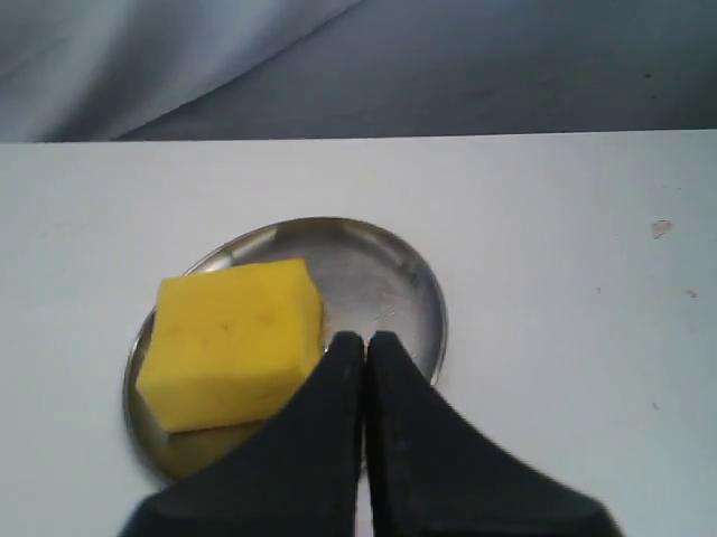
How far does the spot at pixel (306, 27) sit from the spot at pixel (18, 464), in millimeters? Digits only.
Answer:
662
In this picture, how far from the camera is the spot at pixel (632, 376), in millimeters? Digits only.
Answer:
393
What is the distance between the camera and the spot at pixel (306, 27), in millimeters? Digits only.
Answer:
828
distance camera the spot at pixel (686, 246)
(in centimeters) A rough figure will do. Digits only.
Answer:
46
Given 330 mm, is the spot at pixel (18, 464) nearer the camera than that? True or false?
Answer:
False
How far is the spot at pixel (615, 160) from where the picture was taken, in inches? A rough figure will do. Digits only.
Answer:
21
